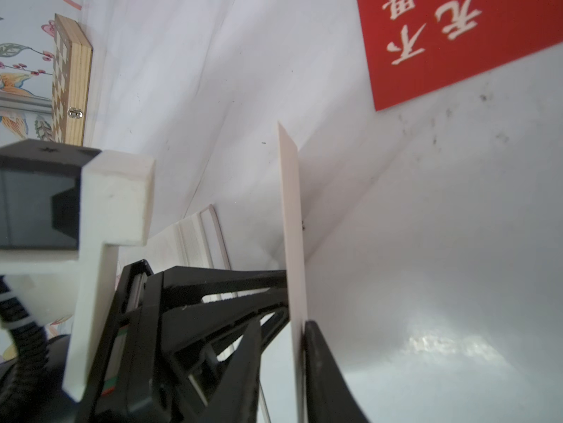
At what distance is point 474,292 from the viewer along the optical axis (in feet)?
0.352

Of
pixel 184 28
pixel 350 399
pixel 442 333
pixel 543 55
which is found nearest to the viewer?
pixel 350 399

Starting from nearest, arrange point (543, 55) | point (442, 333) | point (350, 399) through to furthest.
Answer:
point (350, 399) < point (543, 55) < point (442, 333)

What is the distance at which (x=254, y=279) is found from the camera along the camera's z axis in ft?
0.471

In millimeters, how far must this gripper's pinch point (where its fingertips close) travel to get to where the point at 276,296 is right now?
33

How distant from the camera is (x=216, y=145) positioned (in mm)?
210

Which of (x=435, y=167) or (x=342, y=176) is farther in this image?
(x=342, y=176)

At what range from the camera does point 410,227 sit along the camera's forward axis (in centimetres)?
12.1

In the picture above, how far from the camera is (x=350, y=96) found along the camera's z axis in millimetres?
132

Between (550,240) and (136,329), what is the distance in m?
0.171

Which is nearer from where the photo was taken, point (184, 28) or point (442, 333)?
point (442, 333)

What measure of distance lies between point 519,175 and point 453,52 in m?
0.056

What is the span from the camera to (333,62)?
0.136m

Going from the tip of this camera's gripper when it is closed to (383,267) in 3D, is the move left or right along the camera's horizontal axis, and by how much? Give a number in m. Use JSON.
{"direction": "right", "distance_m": 0.056}

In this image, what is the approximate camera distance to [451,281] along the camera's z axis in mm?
112

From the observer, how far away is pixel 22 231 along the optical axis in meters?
0.071

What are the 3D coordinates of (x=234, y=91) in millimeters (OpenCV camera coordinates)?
(-39, -92, 190)

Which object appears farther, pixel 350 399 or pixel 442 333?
pixel 442 333

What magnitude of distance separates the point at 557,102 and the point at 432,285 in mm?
82

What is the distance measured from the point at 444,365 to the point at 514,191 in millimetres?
82

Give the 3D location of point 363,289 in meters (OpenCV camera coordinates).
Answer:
(0.048, 0.042, 0.139)

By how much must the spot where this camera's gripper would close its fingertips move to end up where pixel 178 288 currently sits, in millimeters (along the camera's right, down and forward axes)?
(-56, -9, 33)

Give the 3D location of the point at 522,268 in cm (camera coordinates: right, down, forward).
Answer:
(9.8, 2.1, 9.7)

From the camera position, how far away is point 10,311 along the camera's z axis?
9.0 centimetres

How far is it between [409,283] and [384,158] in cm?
6.2

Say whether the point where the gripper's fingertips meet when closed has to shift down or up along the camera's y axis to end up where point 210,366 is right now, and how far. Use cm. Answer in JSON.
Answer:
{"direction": "down", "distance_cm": 1.9}

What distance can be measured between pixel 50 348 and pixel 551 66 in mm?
237
